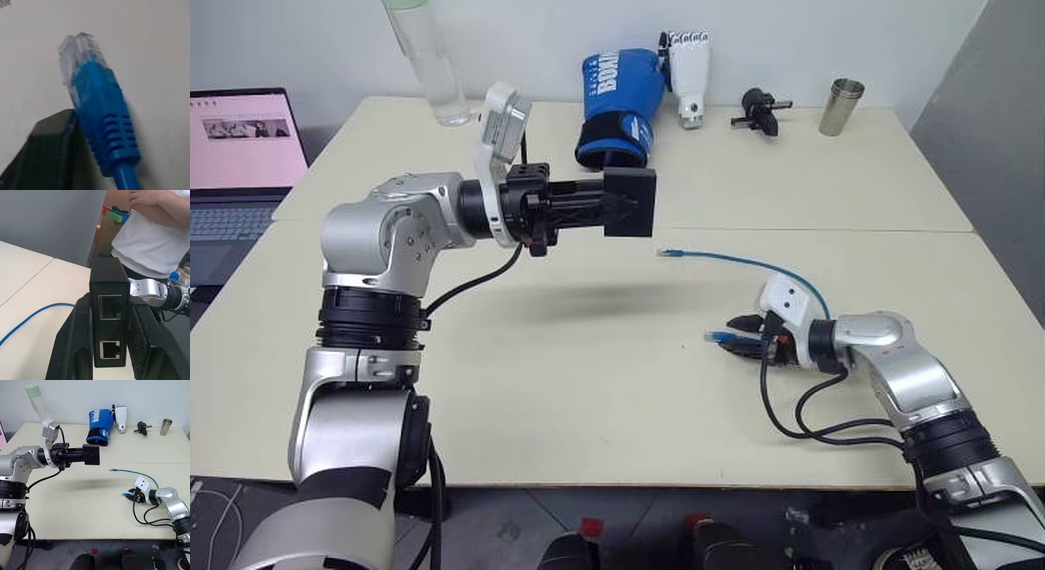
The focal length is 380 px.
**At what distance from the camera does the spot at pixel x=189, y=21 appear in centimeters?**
12.2 centimetres

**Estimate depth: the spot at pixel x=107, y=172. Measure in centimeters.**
8.8 centimetres

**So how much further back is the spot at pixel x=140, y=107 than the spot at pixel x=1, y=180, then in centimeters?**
3.5 centimetres

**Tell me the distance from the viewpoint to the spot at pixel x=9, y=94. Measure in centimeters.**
10.9 centimetres

